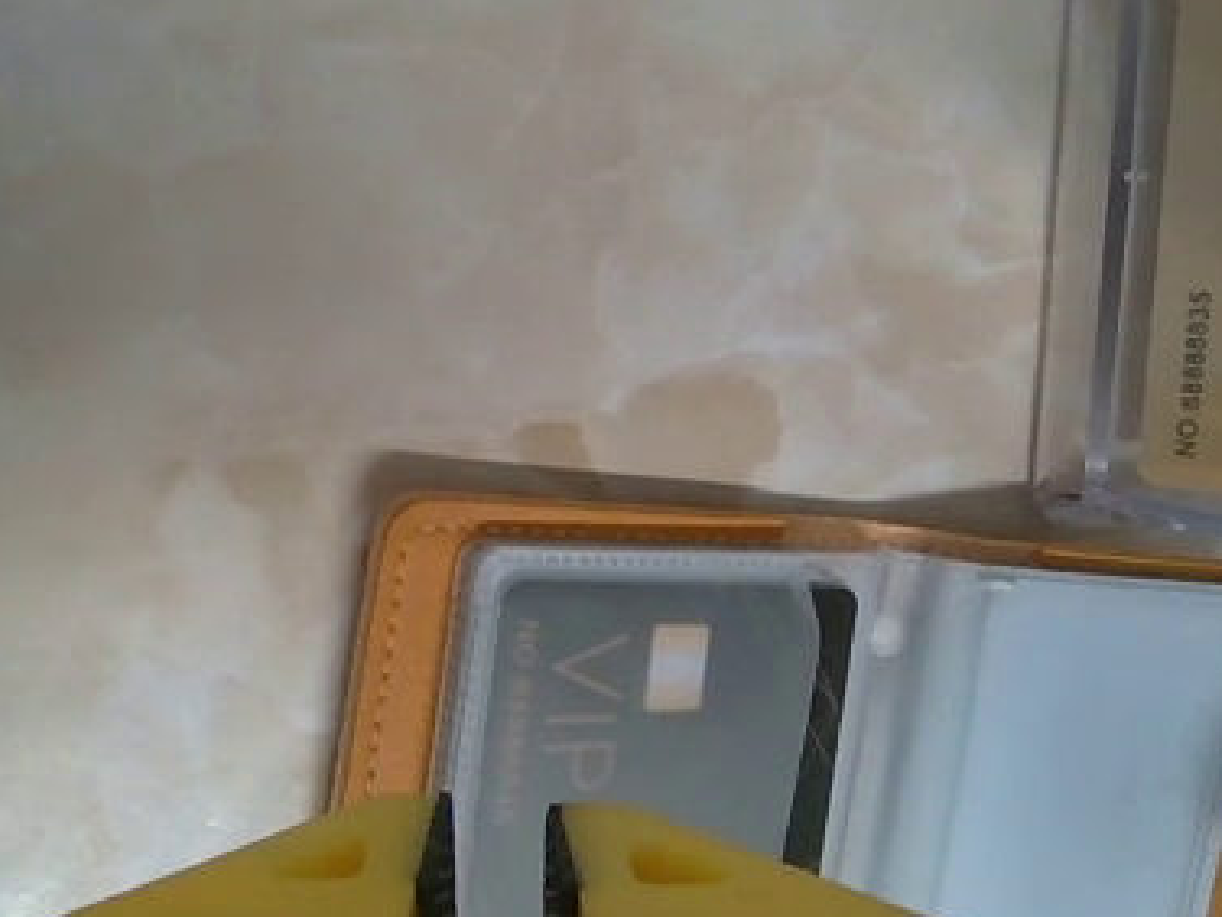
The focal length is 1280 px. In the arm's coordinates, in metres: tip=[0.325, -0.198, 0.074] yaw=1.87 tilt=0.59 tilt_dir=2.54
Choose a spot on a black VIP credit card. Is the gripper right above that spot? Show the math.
Black VIP credit card: at (684, 694)
Going straight down, the gripper lands at: (260, 643)
Gap right in the image ≈ 0.051 m
Gap up in the image ≈ -0.009 m
Image right, in the arm's axes = (cos(yaw), sin(yaw)) = (cos(1.87), sin(1.87)) = (-0.295, 0.956)
Image up, in the arm's axes = (-sin(yaw), cos(yaw)) = (-0.956, -0.295)
Move = gap right × image right + gap up × image up = 0.051 × (-0.295, 0.956) + (-0.009) × (-0.956, -0.295) = (-0.006, 0.051) m
New position = tip + move = (0.325, -0.198) + (-0.006, 0.051) = (0.319, -0.147) m
Distance to move = √((-0.006)² + 0.051²) = 0.051 m
Lined up (within 0.02 m)? 0.051 ≥ 0.02, so no
